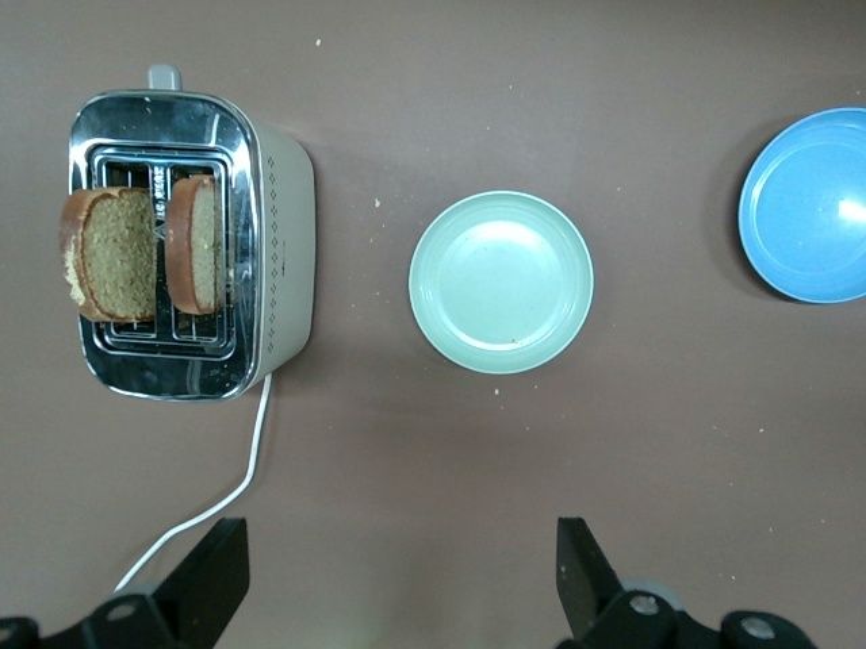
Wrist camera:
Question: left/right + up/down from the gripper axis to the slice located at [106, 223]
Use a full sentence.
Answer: To line the gripper up with the slice located at [106, 223] in its own frame, it should move 9.4 inches left and 4.8 inches up.

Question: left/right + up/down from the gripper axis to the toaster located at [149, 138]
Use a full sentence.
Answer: Aligning the claw with the toaster located at [149, 138] in the gripper frame takes 8.3 inches left and 7.4 inches up.

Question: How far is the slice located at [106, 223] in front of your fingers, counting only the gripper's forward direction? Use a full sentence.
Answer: To be level with the slice located at [106, 223], the gripper must still advance 9.3 inches.

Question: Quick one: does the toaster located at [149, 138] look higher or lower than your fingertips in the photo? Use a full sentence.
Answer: The toaster located at [149, 138] is higher in the photo.

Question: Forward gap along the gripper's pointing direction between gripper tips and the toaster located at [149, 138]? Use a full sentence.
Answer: The approach-axis offset between the TCP and the toaster located at [149, 138] is 9.9 inches.

